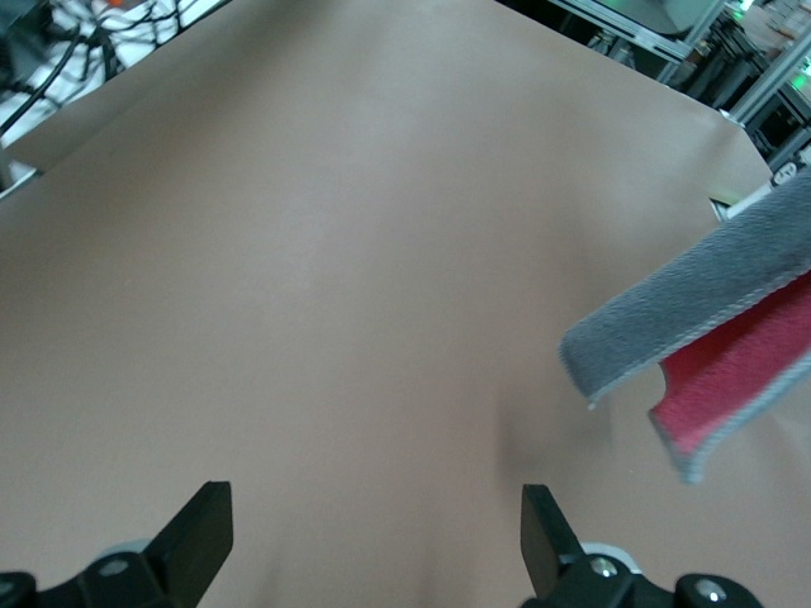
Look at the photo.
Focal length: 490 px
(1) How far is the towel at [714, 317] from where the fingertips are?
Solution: 21.5 cm
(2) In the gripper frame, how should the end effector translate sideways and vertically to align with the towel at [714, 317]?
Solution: 17.8 cm to the right, 4.9 cm up
